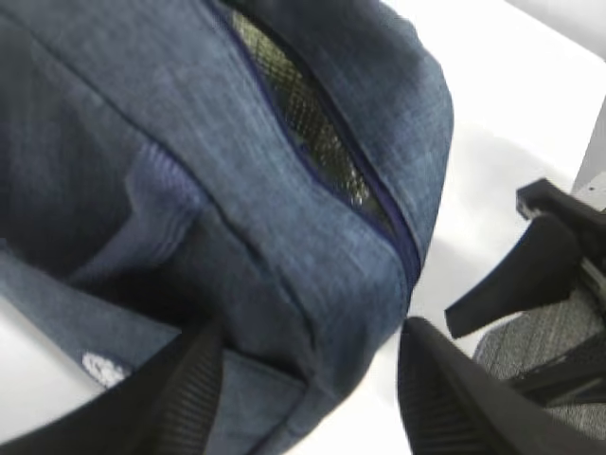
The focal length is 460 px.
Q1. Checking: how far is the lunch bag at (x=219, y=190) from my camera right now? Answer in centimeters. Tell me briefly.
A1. I'd say 10.8 cm.

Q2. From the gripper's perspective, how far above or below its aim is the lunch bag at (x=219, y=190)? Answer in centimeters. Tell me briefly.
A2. Should be 4.2 cm up.

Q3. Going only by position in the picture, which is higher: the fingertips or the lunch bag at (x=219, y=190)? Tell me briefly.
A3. The lunch bag at (x=219, y=190) is higher in the picture.

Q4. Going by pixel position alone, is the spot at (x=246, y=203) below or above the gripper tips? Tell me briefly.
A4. In the 2D image, the spot at (x=246, y=203) is above the gripper tips.

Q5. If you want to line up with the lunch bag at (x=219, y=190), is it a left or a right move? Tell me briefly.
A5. That's left.

